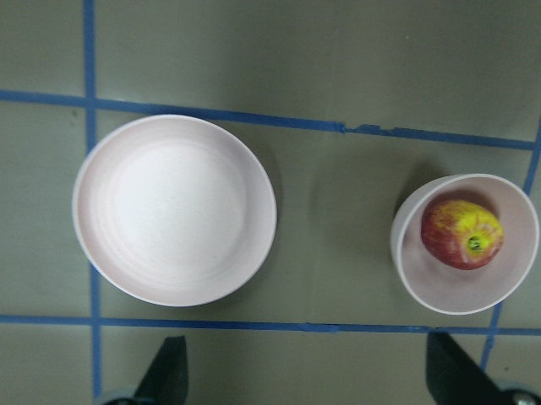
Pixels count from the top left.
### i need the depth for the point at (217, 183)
It's roughly 416 millimeters from the lens.

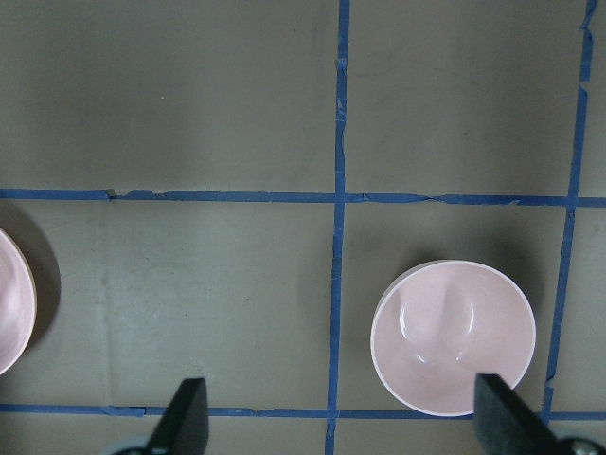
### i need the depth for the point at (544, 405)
It's roughly 480 millimeters from the lens.

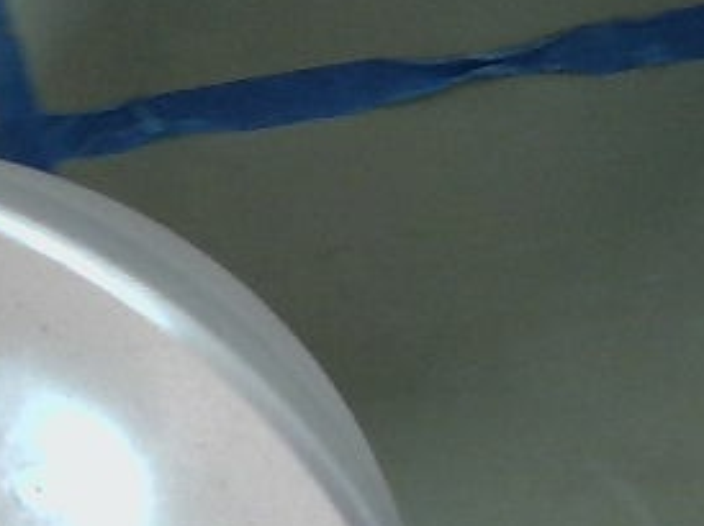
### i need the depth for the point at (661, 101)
It's roughly 222 millimeters from the lens.

